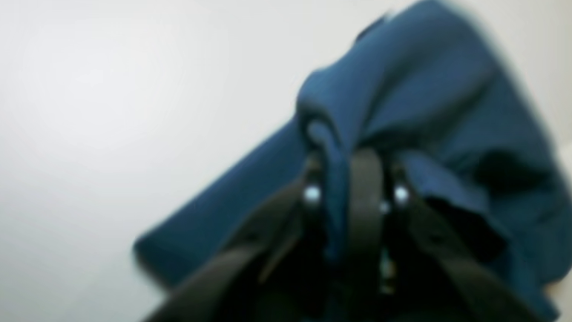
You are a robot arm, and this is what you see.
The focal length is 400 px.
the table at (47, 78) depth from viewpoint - 21 centimeters
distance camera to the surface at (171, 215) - 19 centimeters
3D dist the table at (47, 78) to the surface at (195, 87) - 6 centimeters
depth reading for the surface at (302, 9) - 26 centimeters
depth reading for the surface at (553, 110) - 31 centimeters
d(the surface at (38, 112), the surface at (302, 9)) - 15 centimeters
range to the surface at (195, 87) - 22 centimeters
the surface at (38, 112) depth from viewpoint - 20 centimeters
